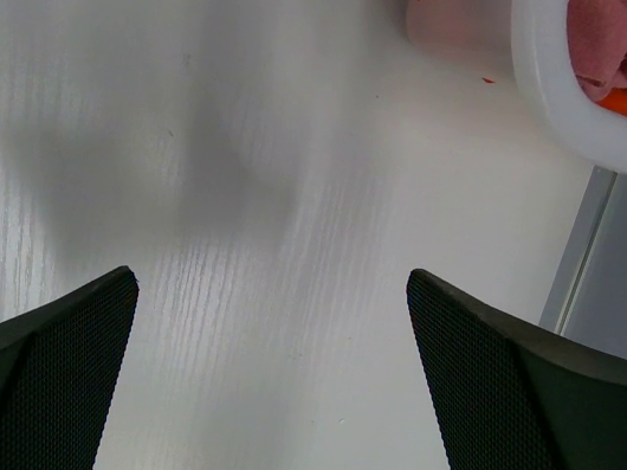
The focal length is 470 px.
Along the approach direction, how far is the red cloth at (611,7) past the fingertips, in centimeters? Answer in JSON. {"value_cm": 2.6}
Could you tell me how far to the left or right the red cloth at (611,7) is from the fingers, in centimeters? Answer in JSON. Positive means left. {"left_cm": -8.1}
